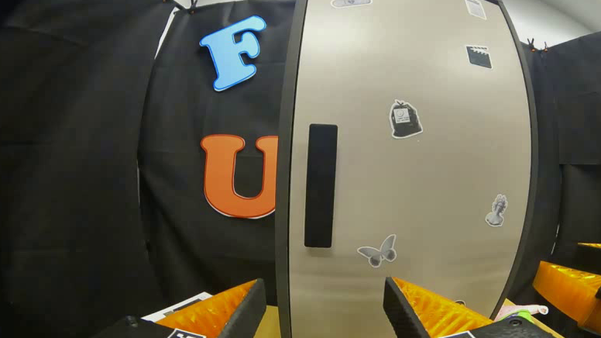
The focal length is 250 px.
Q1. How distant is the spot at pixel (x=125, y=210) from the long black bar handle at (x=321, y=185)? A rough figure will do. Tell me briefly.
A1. approx 711 millimetres

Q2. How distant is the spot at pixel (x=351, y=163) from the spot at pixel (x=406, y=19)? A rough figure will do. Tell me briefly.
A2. approx 249 millimetres

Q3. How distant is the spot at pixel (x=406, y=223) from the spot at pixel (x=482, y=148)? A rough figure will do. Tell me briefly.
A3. approx 154 millimetres

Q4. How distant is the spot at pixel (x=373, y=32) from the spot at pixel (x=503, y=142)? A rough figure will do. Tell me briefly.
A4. approx 247 millimetres

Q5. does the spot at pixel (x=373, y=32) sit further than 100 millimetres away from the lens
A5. Yes

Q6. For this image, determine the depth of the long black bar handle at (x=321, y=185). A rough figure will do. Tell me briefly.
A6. Roughly 272 millimetres.

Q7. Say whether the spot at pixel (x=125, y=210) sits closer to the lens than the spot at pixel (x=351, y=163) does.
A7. No

